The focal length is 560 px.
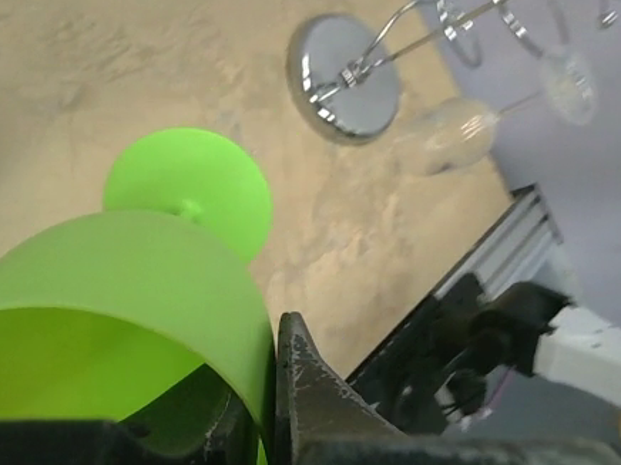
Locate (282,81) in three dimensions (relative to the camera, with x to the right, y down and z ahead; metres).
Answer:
(-0.029, -0.157, 0.575)

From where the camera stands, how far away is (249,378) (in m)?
0.099

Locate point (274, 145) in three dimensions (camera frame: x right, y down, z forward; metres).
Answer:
(-0.037, -0.087, 0.557)

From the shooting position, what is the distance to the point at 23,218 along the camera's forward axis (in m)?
0.413

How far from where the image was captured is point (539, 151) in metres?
0.771

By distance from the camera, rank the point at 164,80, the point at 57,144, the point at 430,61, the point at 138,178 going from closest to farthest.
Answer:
the point at 138,178
the point at 57,144
the point at 164,80
the point at 430,61

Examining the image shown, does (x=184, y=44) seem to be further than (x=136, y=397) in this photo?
Yes

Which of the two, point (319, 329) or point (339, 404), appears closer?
point (339, 404)

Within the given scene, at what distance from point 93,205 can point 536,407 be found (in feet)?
2.007

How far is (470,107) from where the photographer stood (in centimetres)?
51.4

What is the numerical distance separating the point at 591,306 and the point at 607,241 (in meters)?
0.121

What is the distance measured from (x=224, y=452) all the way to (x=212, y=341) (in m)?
0.033

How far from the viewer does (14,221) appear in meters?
0.409

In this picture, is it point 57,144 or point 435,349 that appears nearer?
point 57,144

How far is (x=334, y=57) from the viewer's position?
59.6 centimetres

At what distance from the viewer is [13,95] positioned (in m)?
0.422

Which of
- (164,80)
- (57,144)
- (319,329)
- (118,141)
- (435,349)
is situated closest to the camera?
(57,144)

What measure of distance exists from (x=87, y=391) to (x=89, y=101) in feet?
1.186

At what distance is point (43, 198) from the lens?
423mm

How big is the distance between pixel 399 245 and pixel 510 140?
0.915ft

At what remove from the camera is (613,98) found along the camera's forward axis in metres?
0.674

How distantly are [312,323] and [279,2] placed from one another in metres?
0.341

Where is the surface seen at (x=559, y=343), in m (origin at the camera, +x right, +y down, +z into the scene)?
(0.220, 0.099, 0.492)
